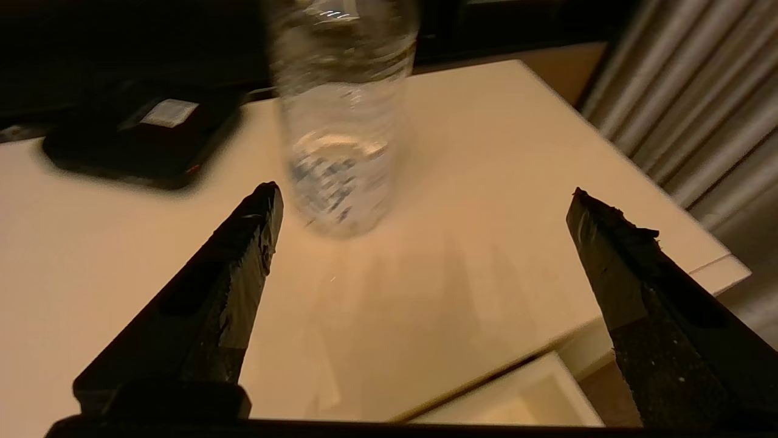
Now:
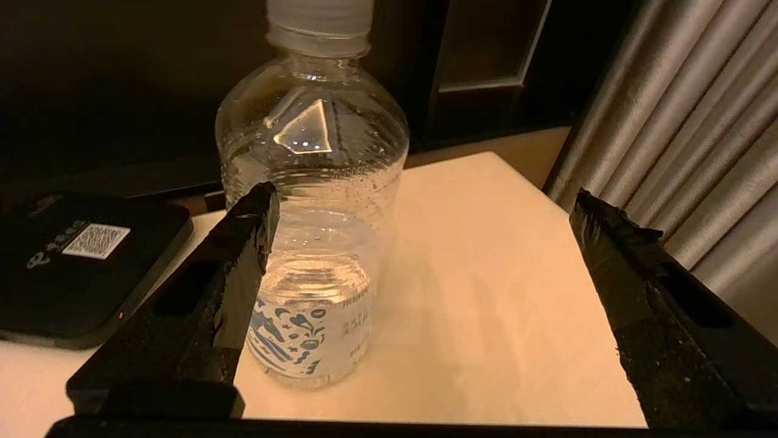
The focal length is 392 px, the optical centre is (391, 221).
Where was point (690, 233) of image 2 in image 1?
[710, 154]
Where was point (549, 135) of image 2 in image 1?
[584, 49]
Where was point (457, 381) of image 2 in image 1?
[460, 241]
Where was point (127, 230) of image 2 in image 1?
[196, 104]
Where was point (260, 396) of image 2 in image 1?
[302, 238]
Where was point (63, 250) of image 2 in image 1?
[142, 119]
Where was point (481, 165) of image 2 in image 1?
[503, 72]
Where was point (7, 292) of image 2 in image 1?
[110, 148]
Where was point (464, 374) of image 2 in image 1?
[466, 237]
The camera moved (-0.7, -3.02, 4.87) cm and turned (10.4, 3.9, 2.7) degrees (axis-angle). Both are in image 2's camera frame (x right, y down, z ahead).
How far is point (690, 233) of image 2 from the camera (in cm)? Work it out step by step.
Match in image 1: (710, 154)
Lens distortion: small
With the camera's turn undone = (710, 154) rotated by (-10.4, -3.9, -2.7) degrees = (662, 214)
Parallax in x = 662 − 690 = -28 px
Pixels from centre = 662 − 391 = 271 px
Depth = (focal length × move right − pixels from centre × move ahead) / parallax = (392 × (-0.7) − 271 × 4.87) / (-28) = (-274.4 − 1319.77) / (-28) = -1594.17 / (-28) = 56.9 cm
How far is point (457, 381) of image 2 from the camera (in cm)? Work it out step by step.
Match in image 1: (460, 241)
Lens distortion: small
With the camera's turn undone = (460, 241) rotated by (-10.4, -3.9, -2.7) degrees = (437, 311)
Parallax in y = 311 − 381 = -70 px
Pixels from centre = 311 − 221 = 90 px
Depth = (focal length × move down − pixels from centre × move ahead) / parallax = (392 × (-3.02) − 90 × 4.87) / (-70) = (-1183.84 − 438.3) / (-70) = -1622.14 / (-70) = 23.2 cm
